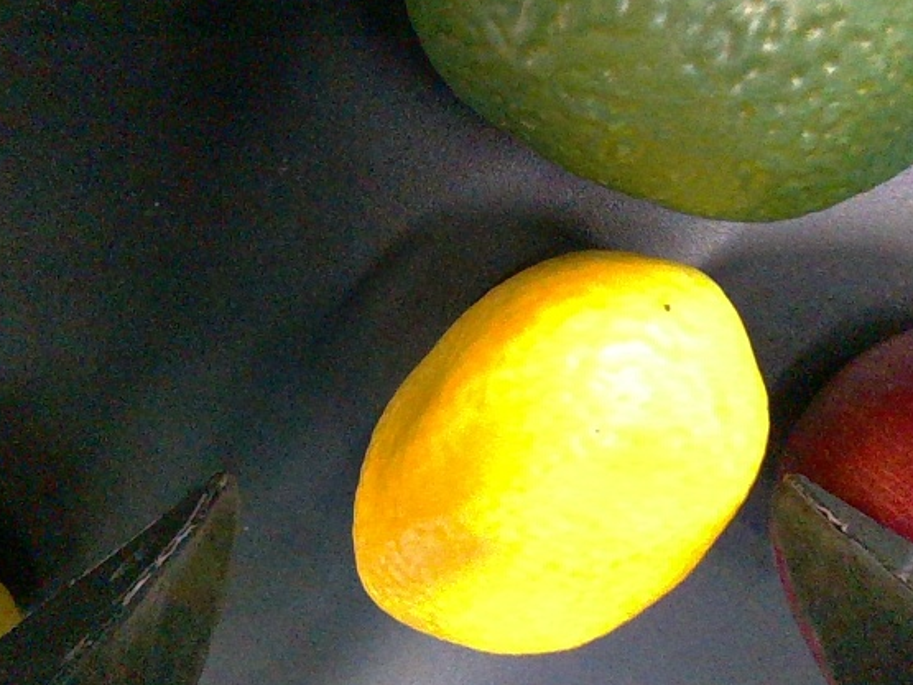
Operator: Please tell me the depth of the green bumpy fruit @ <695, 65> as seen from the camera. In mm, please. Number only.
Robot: 71
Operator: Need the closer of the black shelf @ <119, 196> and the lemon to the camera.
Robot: lemon
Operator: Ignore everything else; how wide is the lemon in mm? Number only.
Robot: 76
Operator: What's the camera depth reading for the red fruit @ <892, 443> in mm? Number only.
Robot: 96
